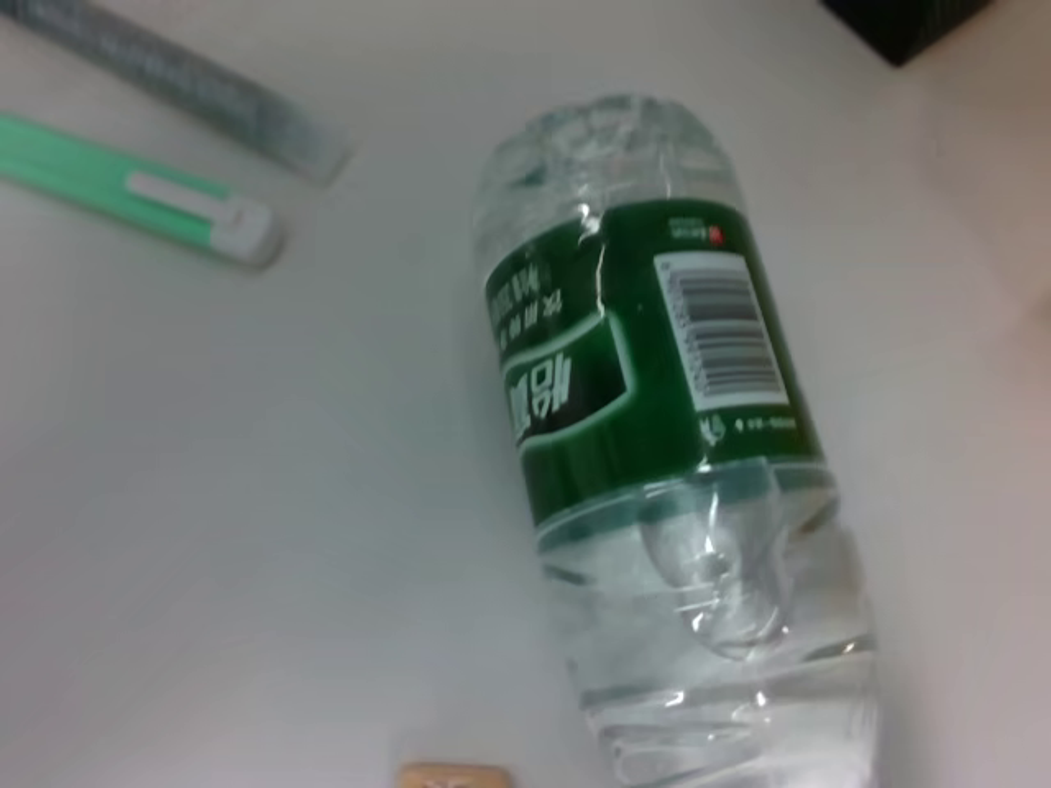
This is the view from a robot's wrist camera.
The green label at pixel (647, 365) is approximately 54 mm in width.
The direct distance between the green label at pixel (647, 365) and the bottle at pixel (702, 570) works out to 37 mm.
